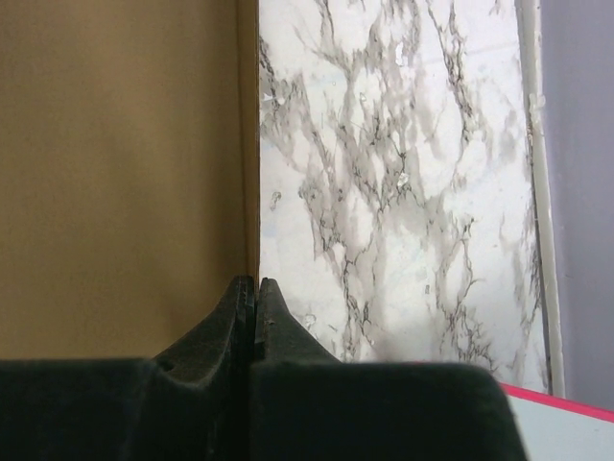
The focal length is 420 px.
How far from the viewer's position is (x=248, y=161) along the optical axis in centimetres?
23.6

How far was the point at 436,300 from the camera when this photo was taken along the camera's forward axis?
0.343 meters

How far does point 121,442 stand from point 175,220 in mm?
194

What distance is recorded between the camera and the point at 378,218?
0.302 metres

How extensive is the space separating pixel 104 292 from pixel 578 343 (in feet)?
1.497

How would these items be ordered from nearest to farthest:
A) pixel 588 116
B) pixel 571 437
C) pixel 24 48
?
pixel 24 48 → pixel 571 437 → pixel 588 116

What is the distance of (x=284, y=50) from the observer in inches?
9.82

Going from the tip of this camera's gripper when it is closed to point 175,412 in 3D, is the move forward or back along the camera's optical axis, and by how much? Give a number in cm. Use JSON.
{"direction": "back", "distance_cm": 10.7}

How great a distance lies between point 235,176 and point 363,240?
110mm

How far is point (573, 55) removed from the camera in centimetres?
36.9

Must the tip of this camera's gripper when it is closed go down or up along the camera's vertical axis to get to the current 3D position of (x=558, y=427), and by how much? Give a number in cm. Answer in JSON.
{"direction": "down", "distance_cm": 10.1}

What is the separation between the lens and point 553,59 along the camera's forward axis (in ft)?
1.244

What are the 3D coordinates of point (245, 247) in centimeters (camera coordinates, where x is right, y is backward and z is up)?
(-3.6, -23.6, -1.0)

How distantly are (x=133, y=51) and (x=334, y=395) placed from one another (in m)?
0.209

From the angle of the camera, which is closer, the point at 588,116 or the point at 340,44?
the point at 340,44

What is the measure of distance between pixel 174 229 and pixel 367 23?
18.5 centimetres

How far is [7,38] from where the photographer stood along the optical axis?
164mm

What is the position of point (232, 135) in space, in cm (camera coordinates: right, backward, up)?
(-4.1, -22.8, 5.2)

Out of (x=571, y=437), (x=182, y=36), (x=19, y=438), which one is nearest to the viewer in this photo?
(x=19, y=438)

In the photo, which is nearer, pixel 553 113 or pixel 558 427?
pixel 558 427

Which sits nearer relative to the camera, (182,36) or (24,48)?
(24,48)

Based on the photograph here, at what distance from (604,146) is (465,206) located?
0.451 feet

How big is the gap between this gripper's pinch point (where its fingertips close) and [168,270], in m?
0.086

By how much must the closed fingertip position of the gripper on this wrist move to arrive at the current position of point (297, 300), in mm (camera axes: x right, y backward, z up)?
(11, -127, -26)

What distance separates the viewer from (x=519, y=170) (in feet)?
1.233

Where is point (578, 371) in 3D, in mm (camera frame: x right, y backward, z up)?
(280, -450, -146)

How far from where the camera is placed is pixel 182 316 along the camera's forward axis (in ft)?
0.720
